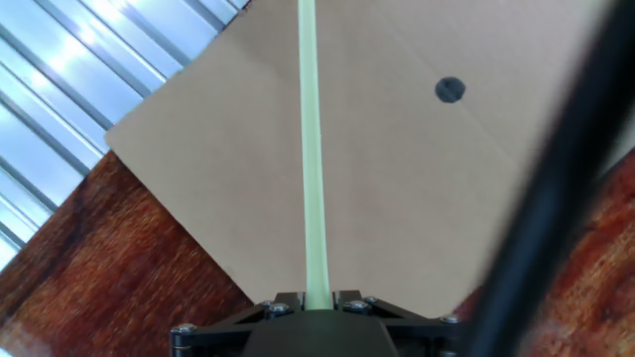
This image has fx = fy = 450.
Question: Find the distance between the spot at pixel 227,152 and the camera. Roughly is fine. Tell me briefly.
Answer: Roughly 355 millimeters from the viewpoint.

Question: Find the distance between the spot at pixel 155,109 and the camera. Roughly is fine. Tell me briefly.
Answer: Roughly 354 millimeters from the viewpoint.

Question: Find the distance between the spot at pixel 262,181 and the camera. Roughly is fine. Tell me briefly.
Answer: Roughly 356 millimeters from the viewpoint.

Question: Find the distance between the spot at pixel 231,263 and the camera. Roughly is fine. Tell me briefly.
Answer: Roughly 358 millimeters from the viewpoint.

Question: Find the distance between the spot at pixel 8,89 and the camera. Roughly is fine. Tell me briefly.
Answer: Roughly 359 millimeters from the viewpoint.

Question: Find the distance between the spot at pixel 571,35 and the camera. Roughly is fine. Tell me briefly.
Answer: Roughly 356 millimeters from the viewpoint.

